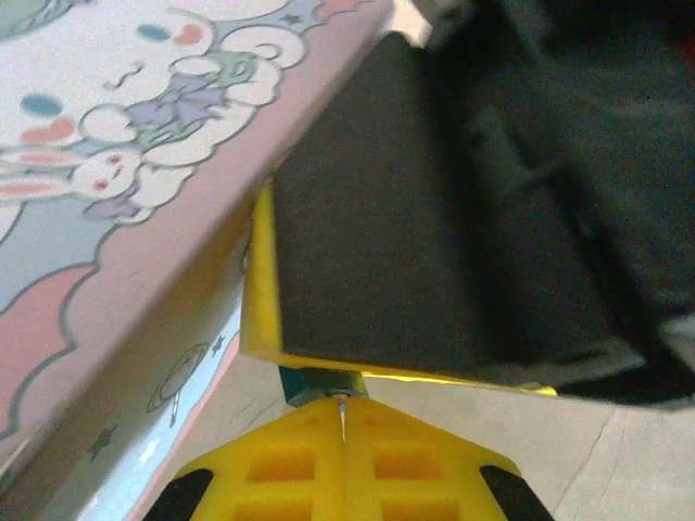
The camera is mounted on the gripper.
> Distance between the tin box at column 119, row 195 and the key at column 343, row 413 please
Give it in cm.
The distance is about 5.8 centimetres.
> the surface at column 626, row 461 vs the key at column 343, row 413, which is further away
The surface at column 626, row 461 is the more distant one.
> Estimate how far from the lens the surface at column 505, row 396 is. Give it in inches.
Roughly 5.7 inches from the viewpoint.
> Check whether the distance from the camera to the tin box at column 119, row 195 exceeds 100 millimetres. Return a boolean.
False
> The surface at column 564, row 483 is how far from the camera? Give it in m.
Around 0.132 metres.
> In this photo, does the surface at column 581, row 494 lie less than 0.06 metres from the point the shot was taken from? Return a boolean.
False
